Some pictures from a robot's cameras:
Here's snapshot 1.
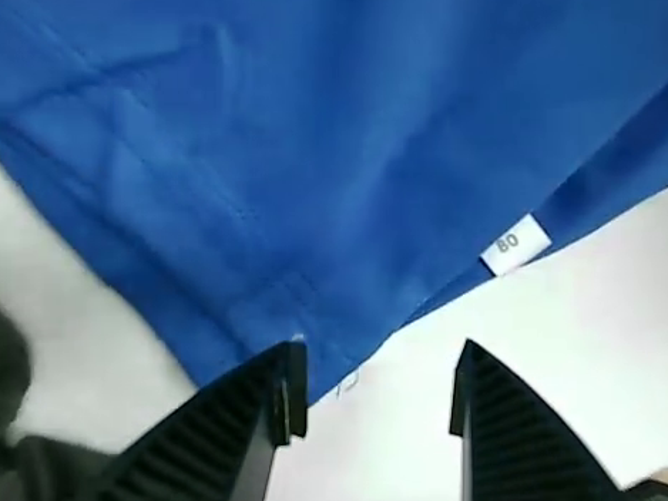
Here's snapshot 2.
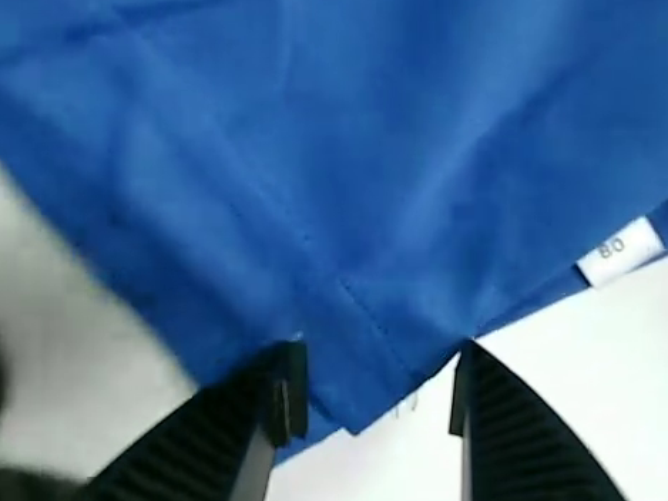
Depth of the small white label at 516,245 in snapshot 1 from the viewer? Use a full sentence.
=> The estimated depth of the small white label at 516,245 in snapshot 1 from the camera is 15.7 cm.
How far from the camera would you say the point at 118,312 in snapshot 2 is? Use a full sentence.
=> The point at 118,312 in snapshot 2 lies at roughly 12.8 cm from the camera.
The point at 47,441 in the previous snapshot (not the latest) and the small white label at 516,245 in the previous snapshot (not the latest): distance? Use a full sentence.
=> The 3D distance between the point at 47,441 in the previous snapshot (not the latest) and the small white label at 516,245 in the previous snapshot (not the latest) comes to 13.6 cm.
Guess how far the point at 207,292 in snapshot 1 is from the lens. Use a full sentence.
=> The point at 207,292 in snapshot 1 appears at a camera distance of 15.9 cm.
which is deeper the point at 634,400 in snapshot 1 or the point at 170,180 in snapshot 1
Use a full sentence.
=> Between the point at 634,400 in snapshot 1 and the point at 170,180 in snapshot 1, the more distant from the lens is the point at 634,400 in snapshot 1.
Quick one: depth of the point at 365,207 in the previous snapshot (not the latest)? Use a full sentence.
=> The point at 365,207 in the previous snapshot (not the latest) appears at a camera distance of 15.2 cm.
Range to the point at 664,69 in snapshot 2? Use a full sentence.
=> In camera coordinates, the point at 664,69 in snapshot 2 has a depth of 11.5 cm.
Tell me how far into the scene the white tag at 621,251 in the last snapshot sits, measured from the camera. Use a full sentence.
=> Seen from the camera, the white tag at 621,251 in the last snapshot lies at a depth of 13.1 cm.
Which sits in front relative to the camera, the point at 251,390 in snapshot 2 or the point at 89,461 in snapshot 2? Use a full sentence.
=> Comparing the point at 251,390 in snapshot 2 with the point at 89,461 in snapshot 2, the nearer to the camera is the point at 251,390 in snapshot 2.
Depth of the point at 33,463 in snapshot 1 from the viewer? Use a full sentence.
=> The point at 33,463 in snapshot 1 lies at roughly 17.2 cm from the camera.
